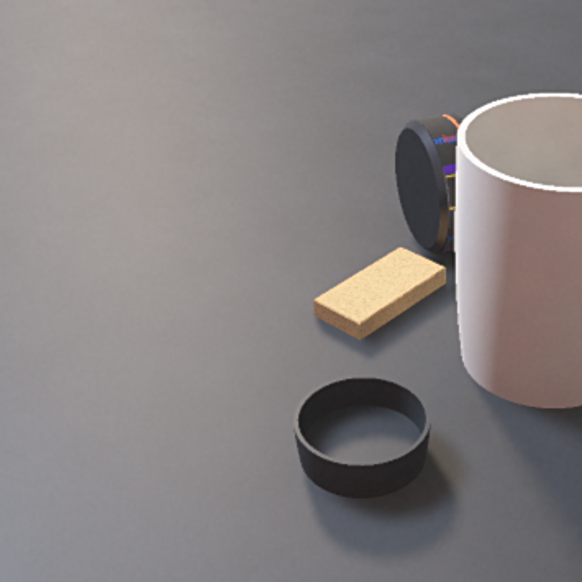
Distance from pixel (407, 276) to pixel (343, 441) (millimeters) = 146
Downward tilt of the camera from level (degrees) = 34
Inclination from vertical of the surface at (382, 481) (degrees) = 5
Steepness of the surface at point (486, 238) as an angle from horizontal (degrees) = 89
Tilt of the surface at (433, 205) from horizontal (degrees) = 89
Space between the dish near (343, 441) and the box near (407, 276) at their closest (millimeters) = 61
